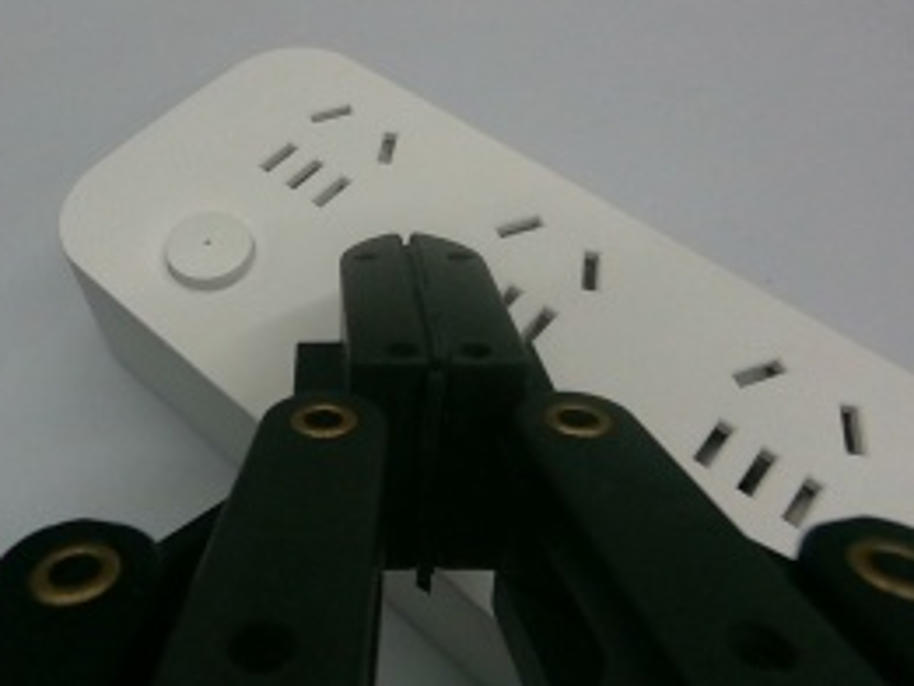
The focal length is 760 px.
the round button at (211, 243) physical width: 1.4 centimetres.
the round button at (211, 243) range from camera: 12.2 centimetres.
